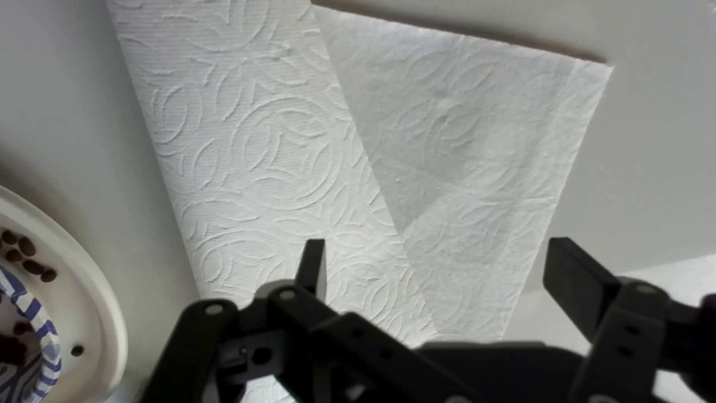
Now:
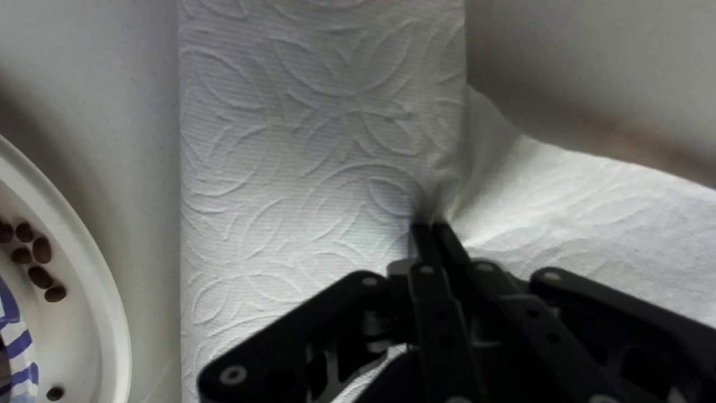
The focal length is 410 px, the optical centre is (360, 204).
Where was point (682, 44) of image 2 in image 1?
out of view
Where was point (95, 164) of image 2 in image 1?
[40, 171]
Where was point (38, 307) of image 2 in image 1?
[40, 289]
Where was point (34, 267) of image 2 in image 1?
[26, 261]
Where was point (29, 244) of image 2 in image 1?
[15, 245]
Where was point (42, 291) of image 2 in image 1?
[38, 276]
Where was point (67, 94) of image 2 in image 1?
[0, 126]
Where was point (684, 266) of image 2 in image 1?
[452, 119]
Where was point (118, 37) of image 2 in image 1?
[20, 74]
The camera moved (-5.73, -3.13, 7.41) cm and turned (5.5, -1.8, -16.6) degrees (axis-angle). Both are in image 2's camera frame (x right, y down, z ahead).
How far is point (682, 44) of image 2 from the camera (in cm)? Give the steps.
Match in image 1: out of view, so can't triangulate
Depth by eye ≈ 13.9 cm
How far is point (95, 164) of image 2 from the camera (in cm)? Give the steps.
Match in image 1: (40, 171)
Lens distortion: small
Without the rotation = (40, 171) rotated by (-5.5, 1.8, 16.6) degrees = (80, 125)
Shift in y = 125 − 164 = -39 px
Pixels from centre = 125 − 204 = -79 px
Depth = (focal length × move down − pixels from centre × move ahead) ÷ shift = (410 × (-3.13) − (-79) × 7.41) ÷ (-39) = (-1283.3 − (-585.39)) ÷ (-39) = -697.91 ÷ (-39) = 17.9 cm
